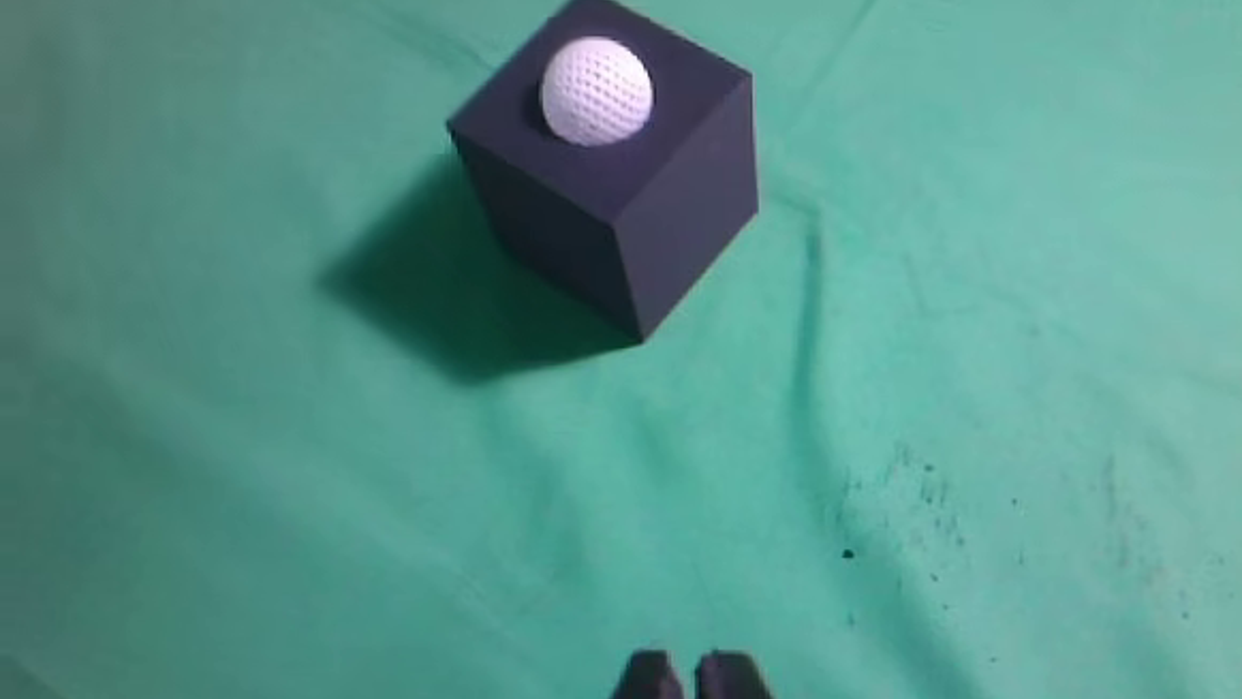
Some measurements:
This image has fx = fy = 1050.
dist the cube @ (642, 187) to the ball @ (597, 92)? Approximately 3.7 cm.
